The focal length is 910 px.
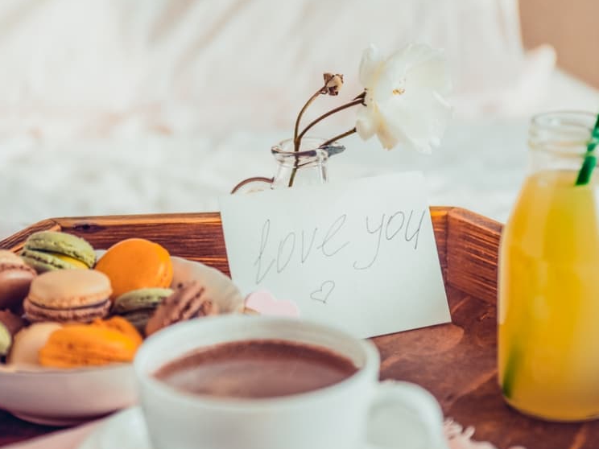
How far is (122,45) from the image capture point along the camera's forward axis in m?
1.34

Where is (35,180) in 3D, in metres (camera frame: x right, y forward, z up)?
(-0.34, 1.17, 0.06)

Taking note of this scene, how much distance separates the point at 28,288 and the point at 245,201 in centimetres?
15

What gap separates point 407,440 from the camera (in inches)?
17.3

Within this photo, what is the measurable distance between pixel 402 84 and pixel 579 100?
3.30ft

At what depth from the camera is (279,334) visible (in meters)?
0.45

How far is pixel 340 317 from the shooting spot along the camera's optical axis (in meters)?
0.62

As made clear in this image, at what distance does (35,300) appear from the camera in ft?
1.72

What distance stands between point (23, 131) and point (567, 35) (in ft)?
4.58

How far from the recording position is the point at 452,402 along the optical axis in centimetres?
54

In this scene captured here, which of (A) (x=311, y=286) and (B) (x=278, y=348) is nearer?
(B) (x=278, y=348)

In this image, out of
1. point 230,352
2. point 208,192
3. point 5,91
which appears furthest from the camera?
point 5,91

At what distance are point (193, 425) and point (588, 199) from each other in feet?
0.80

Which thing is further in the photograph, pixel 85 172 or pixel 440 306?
pixel 85 172

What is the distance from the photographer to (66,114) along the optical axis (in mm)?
1345

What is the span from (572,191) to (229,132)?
0.93m

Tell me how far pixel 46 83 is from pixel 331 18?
0.43 m

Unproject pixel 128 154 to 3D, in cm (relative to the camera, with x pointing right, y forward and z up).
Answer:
(-24, 128, 10)

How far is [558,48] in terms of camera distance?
7.27 feet

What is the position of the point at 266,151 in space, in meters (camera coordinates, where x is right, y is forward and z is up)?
(-0.05, 1.28, 0.10)

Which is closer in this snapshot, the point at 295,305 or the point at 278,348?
the point at 278,348

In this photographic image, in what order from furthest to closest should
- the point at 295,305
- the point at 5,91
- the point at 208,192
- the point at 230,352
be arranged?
the point at 5,91 → the point at 208,192 → the point at 295,305 → the point at 230,352

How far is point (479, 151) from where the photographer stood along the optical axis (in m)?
1.25
